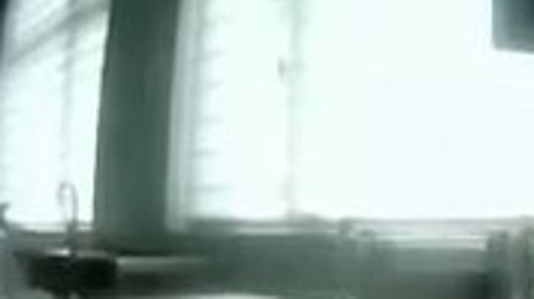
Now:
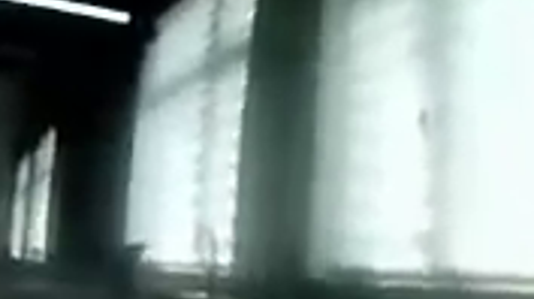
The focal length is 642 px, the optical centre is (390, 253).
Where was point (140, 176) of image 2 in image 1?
[1, 134]
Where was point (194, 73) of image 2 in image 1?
[54, 28]
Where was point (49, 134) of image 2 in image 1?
out of view
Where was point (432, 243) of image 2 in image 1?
[291, 190]
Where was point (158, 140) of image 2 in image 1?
[18, 97]
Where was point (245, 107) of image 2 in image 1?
[105, 61]
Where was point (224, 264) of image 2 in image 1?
[84, 219]
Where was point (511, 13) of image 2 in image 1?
out of view
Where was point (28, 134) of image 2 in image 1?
out of view
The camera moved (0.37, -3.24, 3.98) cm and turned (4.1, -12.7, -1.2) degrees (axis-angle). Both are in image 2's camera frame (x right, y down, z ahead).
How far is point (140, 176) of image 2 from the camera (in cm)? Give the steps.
In image 1: (1, 134)
Lens distortion: too large to triangulate
Estimated depth ~ 395.7 cm
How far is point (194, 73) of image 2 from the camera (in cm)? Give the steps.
In image 1: (54, 28)
Lens distortion: too large to triangulate
Estimated depth ~ 349.4 cm
